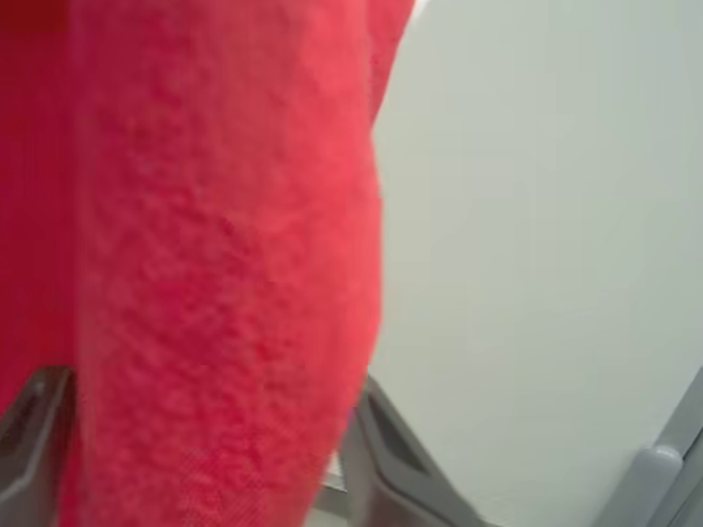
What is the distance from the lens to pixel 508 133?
0.623 m

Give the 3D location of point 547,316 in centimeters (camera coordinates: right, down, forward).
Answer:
(18.2, 5.4, 67.1)

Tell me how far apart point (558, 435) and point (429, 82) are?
377mm

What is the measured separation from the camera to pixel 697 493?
70.4cm

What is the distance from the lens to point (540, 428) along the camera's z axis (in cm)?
70.9

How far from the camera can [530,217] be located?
25.33 inches

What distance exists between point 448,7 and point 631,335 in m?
0.341

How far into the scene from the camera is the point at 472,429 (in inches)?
28.34

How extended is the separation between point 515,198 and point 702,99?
149 millimetres

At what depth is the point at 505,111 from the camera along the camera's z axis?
618mm

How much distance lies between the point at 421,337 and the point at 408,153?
18.5 cm

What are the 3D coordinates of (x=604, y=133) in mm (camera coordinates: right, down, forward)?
(202, -102, 616)

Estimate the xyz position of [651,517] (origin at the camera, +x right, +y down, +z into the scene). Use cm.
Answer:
(31.0, 26.6, 71.2)

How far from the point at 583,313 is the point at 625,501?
0.714 ft

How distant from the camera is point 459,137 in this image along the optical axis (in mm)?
628

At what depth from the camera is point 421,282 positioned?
2.211 ft

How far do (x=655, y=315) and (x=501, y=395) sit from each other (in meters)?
0.152

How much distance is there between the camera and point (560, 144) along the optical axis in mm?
622
